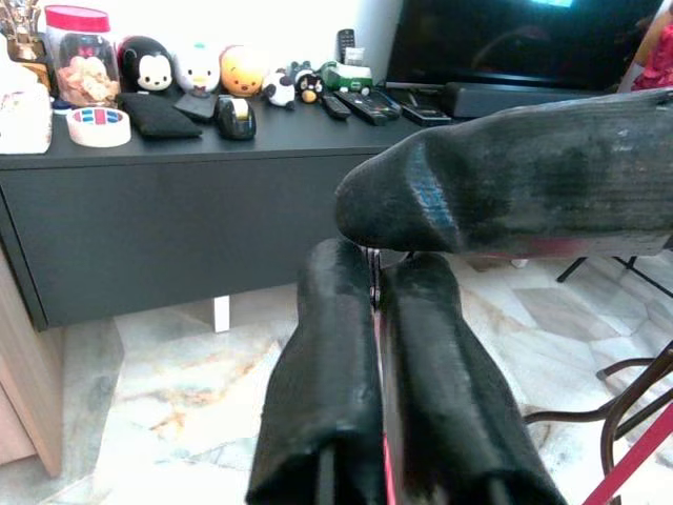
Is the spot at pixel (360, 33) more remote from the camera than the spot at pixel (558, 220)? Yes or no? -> yes
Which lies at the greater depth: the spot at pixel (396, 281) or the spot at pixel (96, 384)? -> spot at pixel (96, 384)
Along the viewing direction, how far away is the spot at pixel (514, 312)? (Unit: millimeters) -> 1402
